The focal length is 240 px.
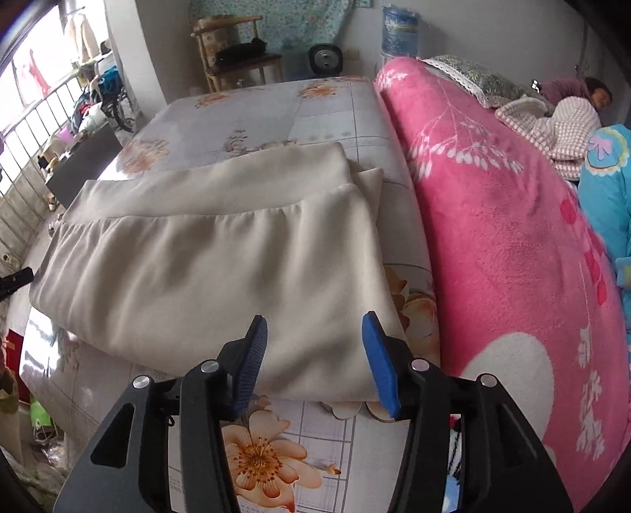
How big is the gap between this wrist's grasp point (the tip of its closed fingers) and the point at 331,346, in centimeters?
1.5

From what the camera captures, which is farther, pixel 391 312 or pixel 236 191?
pixel 236 191

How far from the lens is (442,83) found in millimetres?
368

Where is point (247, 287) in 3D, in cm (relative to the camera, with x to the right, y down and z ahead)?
(-4.5, 1.8, 16.3)

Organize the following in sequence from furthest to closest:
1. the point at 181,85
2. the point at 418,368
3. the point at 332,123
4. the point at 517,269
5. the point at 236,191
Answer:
1. the point at 181,85
2. the point at 332,123
3. the point at 236,191
4. the point at 517,269
5. the point at 418,368

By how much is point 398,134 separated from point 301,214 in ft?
0.899

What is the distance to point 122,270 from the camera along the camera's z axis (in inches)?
6.97

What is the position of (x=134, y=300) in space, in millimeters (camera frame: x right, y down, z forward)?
(-156, 33, 170)

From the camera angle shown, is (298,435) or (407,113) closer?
(298,435)

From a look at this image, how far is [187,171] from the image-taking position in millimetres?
244

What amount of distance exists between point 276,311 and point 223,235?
0.083 m

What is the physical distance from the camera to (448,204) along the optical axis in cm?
21.4

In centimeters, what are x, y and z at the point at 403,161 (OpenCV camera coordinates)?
(11.1, -12.3, 26.4)

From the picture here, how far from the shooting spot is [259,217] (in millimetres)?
197

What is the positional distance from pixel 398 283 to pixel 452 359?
0.072m

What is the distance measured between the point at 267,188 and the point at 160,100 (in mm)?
1774

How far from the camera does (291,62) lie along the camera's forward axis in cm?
134.2

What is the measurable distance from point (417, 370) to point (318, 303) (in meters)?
0.088

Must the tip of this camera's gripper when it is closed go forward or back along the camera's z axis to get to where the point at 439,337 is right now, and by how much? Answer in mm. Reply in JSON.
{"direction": "forward", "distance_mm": 25}

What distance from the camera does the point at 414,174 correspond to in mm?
278

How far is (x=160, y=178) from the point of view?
0.233 metres

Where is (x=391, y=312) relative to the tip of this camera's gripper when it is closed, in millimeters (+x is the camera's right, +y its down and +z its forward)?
(45, -7, 5)

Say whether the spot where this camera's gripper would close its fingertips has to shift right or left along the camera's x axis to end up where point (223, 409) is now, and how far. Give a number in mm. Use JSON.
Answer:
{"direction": "left", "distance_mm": 28}

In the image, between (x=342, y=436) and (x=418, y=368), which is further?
(x=342, y=436)

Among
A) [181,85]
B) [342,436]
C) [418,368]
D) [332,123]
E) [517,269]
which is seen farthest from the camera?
[181,85]

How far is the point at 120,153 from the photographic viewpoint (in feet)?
1.251

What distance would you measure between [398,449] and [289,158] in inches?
10.35
